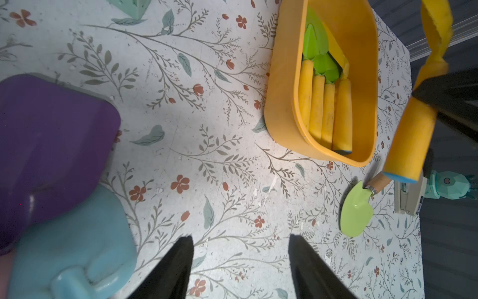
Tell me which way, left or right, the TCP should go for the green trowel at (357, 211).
Right
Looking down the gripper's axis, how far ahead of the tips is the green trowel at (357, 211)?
15.6 cm
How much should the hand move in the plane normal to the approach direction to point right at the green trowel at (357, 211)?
21.2 cm to the right, 13.8 cm down
